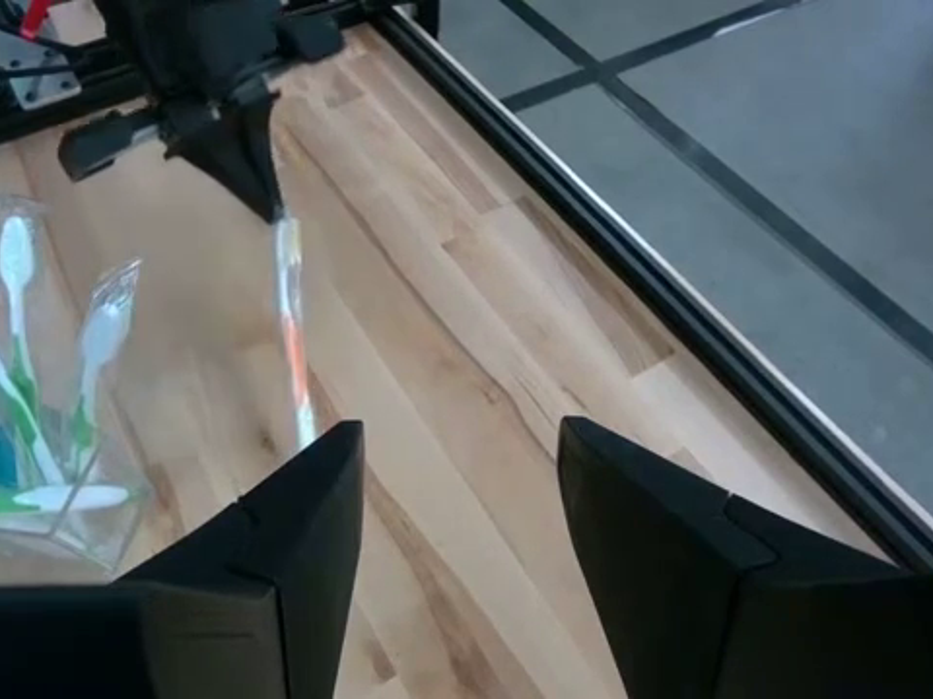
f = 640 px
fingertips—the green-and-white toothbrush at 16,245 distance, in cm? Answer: 26.1
